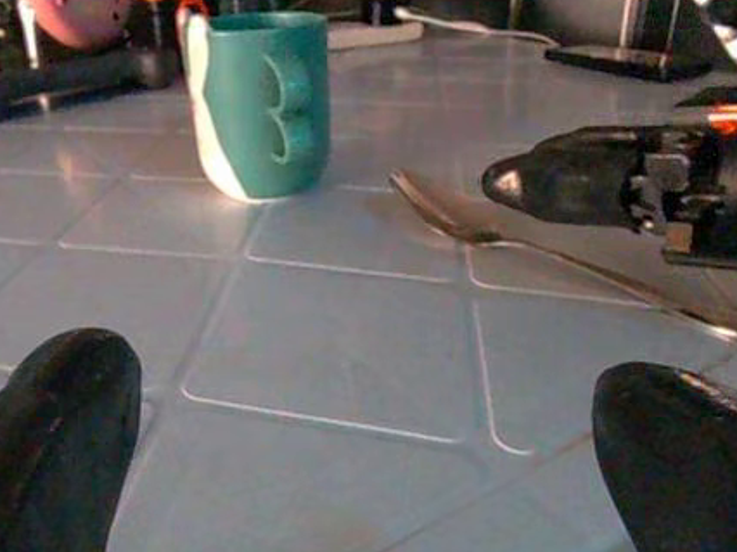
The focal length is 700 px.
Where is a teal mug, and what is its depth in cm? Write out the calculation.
Position in the image: (256, 66)
Opposite edges: (192, 108), (327, 103)
Apparent size = √((327 − 192)² + (108 − 103)²) = 135 px
True size ≈ 7.1 cm
Depth = focal length × true size ÷ apparent size = 700 × 7.1 ÷ 135 = 36.8 cm
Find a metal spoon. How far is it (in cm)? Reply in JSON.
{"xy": [469, 220], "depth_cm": 36.0}
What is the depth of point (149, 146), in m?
0.50
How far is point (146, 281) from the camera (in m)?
0.32
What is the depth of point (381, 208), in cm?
37.8
